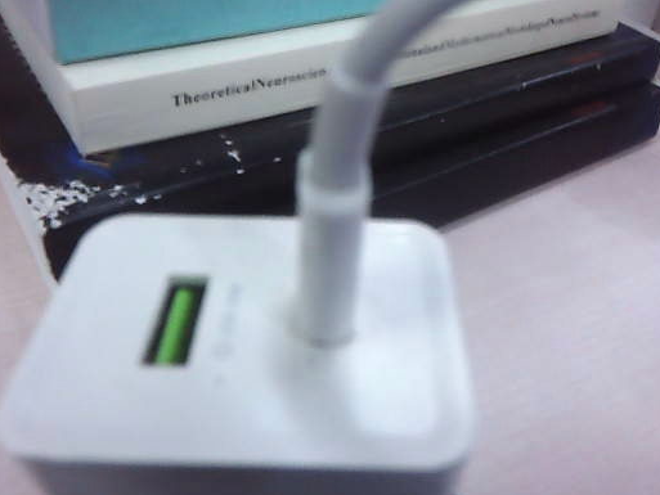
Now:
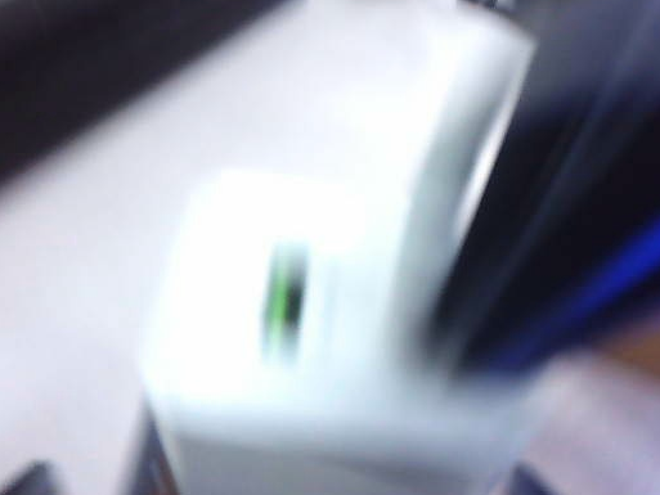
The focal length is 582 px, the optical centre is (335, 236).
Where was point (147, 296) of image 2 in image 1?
[475, 388]
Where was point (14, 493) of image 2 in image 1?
on the gripper
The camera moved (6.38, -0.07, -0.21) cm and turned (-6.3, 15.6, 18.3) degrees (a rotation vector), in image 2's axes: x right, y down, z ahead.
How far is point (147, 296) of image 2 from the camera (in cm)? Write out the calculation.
In image 1: (475, 388)
Lens distortion: small
Corrected for the turn = (475, 388) rotated by (6.3, -15.6, -18.3) degrees = (344, 294)
Parallax in x = 344 − 147 = 197 px
Pixels from centre = 344 − 335 = 9 px
Depth = (focal length × move right − pixels from centre × move ahead) / parallax = (582 × 6.38 − 9 × (-0.21)) / 197 = (3713.16 − (-1.89)) / 197 = 3715.05 / 197 = 18.9 cm
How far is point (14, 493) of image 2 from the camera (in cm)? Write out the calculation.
In image 1: it moves with the camera, so can't triangulate
Depth ≈ 8.8 cm
